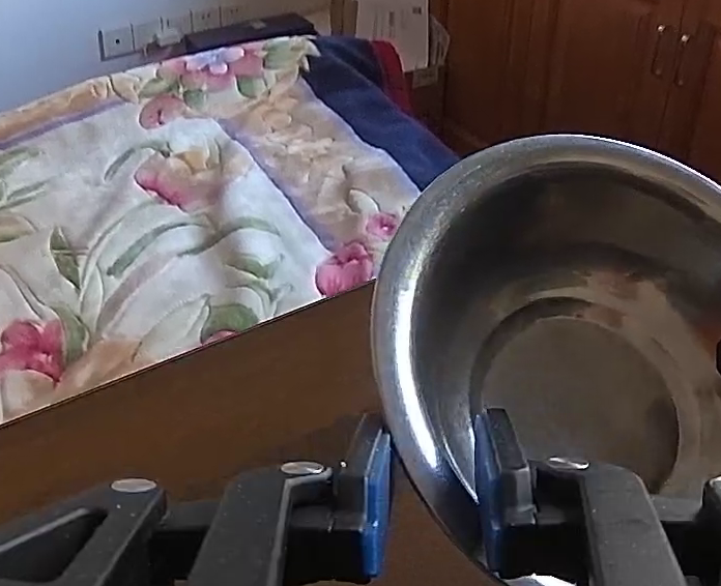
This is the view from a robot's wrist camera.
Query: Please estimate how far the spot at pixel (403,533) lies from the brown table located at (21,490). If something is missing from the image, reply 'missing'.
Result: 170 millimetres.
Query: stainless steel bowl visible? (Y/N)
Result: Y.
